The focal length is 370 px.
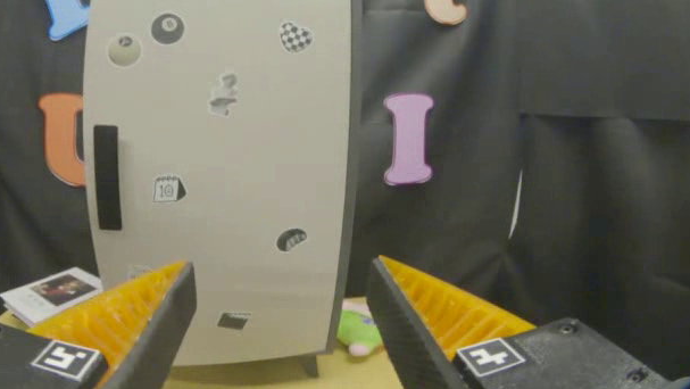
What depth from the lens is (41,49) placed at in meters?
0.739

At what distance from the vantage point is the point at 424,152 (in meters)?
1.093

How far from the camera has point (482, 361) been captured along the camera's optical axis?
0.281 ft

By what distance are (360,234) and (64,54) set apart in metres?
1.084

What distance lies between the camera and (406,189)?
1.116 metres

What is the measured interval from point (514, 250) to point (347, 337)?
2.550ft

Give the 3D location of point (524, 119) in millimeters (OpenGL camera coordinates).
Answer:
(620, 255, -1142)

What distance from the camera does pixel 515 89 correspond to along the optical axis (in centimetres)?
112.5

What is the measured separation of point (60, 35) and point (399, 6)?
1.040m

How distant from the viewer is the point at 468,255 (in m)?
1.239

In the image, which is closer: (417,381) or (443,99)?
(417,381)

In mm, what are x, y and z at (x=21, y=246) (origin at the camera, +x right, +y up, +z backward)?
(-976, -247, -831)

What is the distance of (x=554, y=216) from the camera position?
3.543 feet

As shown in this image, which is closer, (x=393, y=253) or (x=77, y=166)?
(x=77, y=166)

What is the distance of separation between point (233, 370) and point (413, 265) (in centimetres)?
70.2

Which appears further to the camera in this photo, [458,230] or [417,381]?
[458,230]

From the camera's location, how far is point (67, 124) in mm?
810
